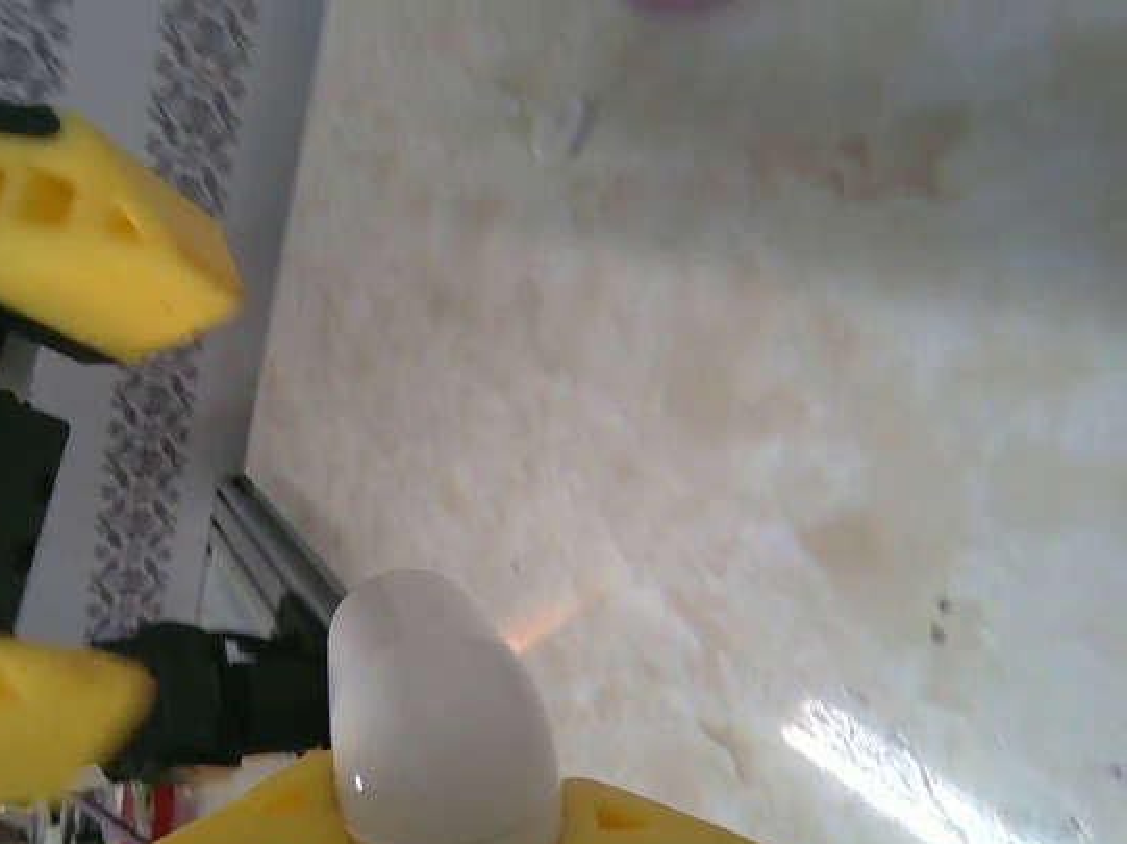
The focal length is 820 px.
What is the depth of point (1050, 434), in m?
0.202
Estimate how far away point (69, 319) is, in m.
0.144
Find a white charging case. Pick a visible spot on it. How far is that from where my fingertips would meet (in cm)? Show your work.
Where the fingertips would meet: pixel (466, 818), depth: about 9.3 cm
White charging case: pixel (430, 709), depth: about 7.4 cm
Ahead = object depth - fingertip depth = 7.4 - 9.3 = -1.9 cm
Right of the fingertips: about -0.3 cm
Down from the fingertips: about -1.7 cm
Total distance = sqrt(ahead^2 + right^2 + down^2) = sqrt((-1.9)^2 + (-0.3)^2 + (-1.7)^2) = 2.6 cm
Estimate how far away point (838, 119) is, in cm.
25.6
